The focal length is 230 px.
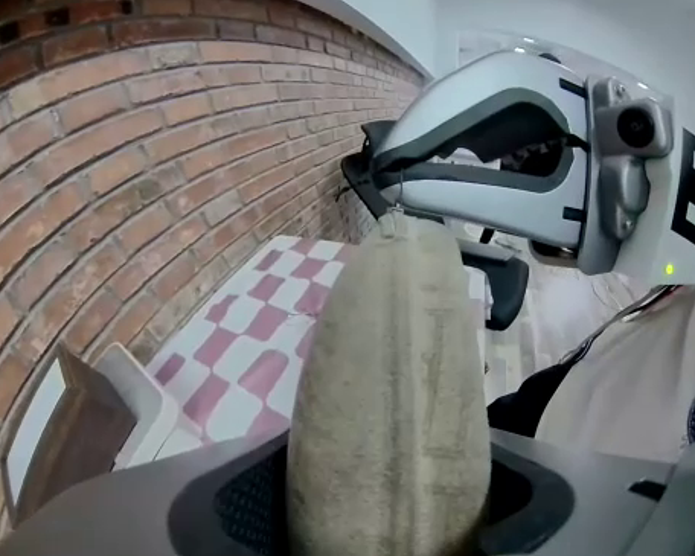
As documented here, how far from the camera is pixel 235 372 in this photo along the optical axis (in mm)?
364

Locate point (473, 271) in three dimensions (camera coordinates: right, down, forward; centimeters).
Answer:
(29.8, -2.1, 50.4)

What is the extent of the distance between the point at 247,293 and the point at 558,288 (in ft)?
6.61

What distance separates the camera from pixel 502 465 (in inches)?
2.00

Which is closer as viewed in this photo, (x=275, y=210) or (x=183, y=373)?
(x=183, y=373)

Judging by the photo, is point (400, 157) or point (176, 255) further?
point (176, 255)

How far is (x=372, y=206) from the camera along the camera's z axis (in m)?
0.79

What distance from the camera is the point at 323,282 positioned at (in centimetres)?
51.9

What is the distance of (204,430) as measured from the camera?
285 millimetres

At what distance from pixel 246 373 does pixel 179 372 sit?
0.497 ft

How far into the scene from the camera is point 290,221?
2.568ft

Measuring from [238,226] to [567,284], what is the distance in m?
2.18

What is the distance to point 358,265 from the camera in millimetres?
98

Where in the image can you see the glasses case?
(387, 410)

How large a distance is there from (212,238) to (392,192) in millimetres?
543

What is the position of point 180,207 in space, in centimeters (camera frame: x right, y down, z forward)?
(-34.1, -15.2, 42.6)

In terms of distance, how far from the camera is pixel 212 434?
0.920ft
